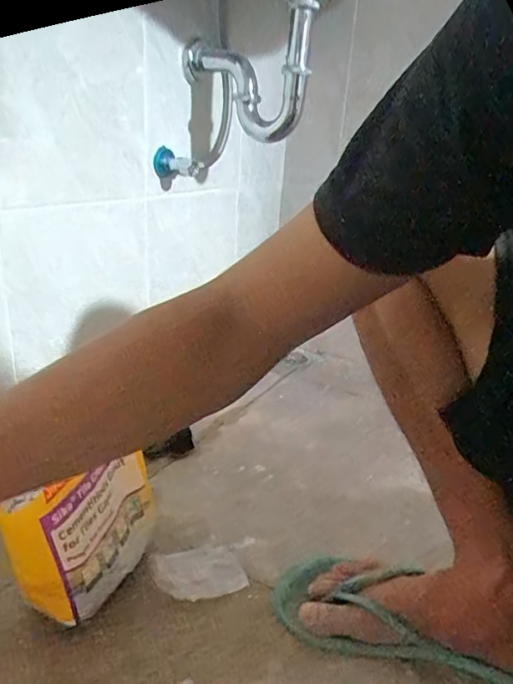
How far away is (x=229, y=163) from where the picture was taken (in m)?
1.002

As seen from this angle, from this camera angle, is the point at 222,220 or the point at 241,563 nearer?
the point at 241,563

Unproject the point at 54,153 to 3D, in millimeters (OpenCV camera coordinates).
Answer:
(-313, -293, 785)

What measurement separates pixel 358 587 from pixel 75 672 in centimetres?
27.4

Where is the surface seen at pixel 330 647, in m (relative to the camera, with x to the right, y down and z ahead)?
(0.071, 0.293, 0.499)

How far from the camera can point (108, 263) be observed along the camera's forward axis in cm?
88.6

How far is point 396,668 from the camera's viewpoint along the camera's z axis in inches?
18.96

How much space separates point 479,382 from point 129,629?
15.68 inches

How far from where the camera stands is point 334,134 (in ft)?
3.825

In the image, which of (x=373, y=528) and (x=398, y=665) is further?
(x=373, y=528)

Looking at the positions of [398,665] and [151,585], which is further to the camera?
[151,585]

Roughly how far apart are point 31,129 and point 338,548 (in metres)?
0.653

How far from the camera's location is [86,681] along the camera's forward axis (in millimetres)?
456

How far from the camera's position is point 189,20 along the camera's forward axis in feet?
2.671

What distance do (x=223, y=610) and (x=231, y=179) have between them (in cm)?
78.5

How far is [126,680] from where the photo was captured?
462mm

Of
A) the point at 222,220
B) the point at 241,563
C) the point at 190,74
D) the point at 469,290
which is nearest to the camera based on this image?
the point at 469,290

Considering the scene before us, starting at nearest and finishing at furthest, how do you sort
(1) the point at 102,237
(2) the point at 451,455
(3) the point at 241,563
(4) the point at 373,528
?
(2) the point at 451,455, (3) the point at 241,563, (4) the point at 373,528, (1) the point at 102,237

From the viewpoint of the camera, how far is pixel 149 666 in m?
0.474

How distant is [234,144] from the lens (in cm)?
99.8

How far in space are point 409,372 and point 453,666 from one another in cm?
27.7

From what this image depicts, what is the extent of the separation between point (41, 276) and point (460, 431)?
0.654 meters

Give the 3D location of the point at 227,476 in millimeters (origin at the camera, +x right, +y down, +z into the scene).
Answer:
(-42, 193, 743)
